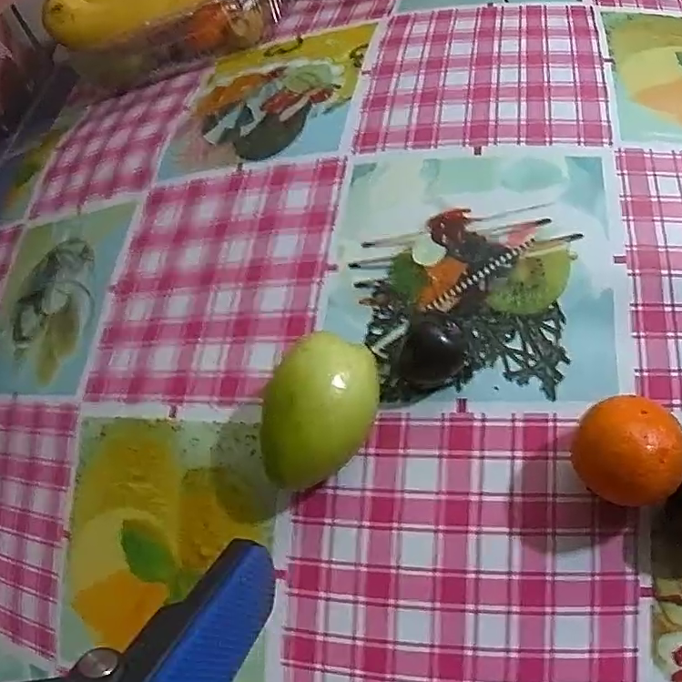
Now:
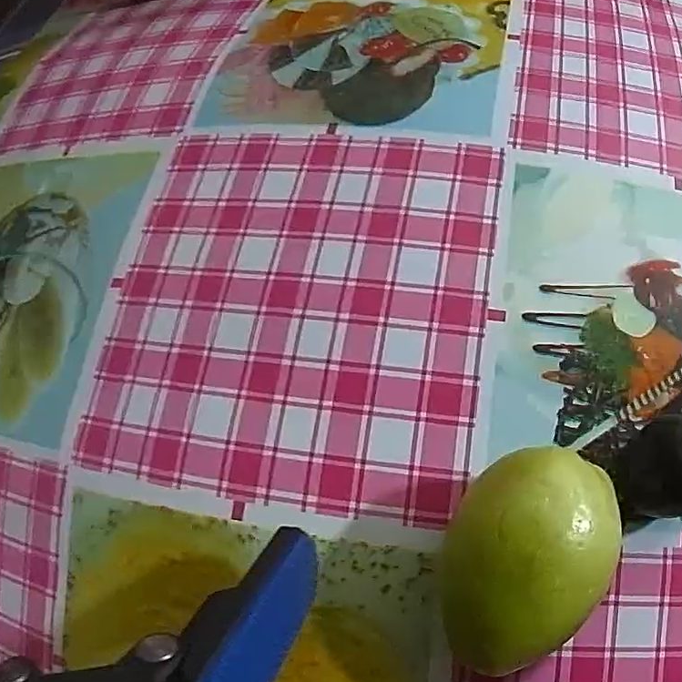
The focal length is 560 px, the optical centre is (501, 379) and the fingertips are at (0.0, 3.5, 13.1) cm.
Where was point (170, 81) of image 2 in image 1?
[141, 151]
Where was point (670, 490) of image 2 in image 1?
[419, 360]
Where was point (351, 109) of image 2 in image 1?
[251, 151]
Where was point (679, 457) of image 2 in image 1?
[422, 336]
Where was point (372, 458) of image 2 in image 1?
[251, 369]
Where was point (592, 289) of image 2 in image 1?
[399, 238]
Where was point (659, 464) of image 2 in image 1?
[410, 343]
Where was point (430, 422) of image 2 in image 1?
[286, 342]
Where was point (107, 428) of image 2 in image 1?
[104, 376]
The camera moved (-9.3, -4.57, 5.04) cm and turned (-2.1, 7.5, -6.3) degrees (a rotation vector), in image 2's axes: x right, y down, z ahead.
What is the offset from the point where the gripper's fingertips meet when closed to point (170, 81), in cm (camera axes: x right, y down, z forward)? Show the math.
In image 1: (141, 151)
Lens distortion: too large to triangulate
Estimated depth ≈ 18.1 cm
Right of the camera ≈ -14.0 cm
Down from the camera ≈ -12.6 cm
Offset = (right, down, depth) - fingertips = (-14.0, -12.6, 18.1) - (0.0, 3.5, 13.1) = (-14.0, -16.1, 5.0) cm
Between the fingers? no
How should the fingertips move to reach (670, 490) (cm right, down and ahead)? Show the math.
In image 1: (419, 360)
Lens distortion: small
With the camera's turn undone = (419, 360) rotated by (2.1, -7.5, 6.3) degrees = (346, 325)
Shift in x = 346 - 670 = -324 px
Pixels from centre = 346 - 501 = -155 px
Depth = (focal length × move right - pixels from centre × move ahead) / shift = (560 × (-9.3) - (-155) × 5.04) / (-324) = (-5208 - (-781.2)) / (-324) = -4426.8 / (-324) = 13.7 cm
Right of the camera ≈ 4.3 cm
Down from the camera ≈ 2.8 cm
Offset = (right, down, depth) - fingertips = (4.3, 2.8, 13.7) - (0.0, 3.5, 13.1) = (4.3, -0.7, 0.6) cm
Between the fingers? maybe
